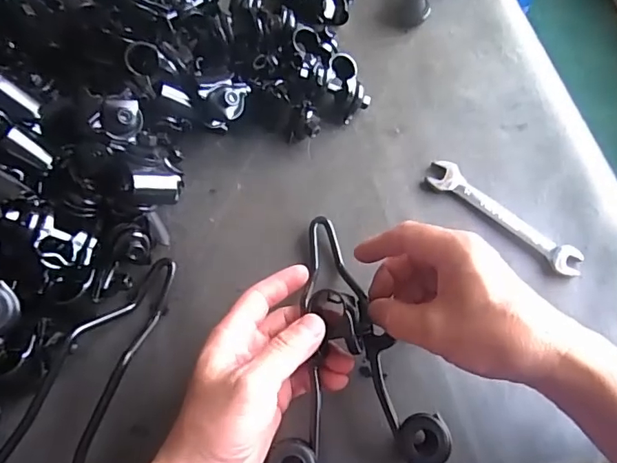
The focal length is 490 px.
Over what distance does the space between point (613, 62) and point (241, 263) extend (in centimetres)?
143.5

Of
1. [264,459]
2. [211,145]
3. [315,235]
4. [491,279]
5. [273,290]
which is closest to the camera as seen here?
[491,279]

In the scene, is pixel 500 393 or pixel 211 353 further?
pixel 500 393

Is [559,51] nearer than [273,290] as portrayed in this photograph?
No

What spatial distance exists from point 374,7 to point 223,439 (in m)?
0.431

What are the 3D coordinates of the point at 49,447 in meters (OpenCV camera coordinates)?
(-0.181, 0.151, 0.362)

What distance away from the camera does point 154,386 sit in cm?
37.6

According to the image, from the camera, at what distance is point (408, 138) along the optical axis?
0.451 m

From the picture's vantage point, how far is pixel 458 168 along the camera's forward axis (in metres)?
0.428

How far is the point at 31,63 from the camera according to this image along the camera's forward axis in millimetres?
397

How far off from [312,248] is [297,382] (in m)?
0.107

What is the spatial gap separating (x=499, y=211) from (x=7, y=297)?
368mm

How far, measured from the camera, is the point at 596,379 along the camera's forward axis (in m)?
0.249

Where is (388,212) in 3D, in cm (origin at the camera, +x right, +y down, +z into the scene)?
(6.9, -1.6, 41.8)

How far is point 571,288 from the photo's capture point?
0.388 m

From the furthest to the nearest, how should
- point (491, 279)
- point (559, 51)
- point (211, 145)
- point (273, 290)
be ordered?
point (559, 51) > point (211, 145) > point (273, 290) > point (491, 279)

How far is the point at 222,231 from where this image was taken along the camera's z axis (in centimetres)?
42.2

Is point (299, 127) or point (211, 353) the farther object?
point (299, 127)

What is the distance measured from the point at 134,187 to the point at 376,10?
31.3 centimetres

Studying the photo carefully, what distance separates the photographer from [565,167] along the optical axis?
1.408 feet

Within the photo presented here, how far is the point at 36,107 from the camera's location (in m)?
0.383

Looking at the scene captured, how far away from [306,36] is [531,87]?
22.4 centimetres

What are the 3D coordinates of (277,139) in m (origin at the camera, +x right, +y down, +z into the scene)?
(-0.027, -0.084, 0.453)
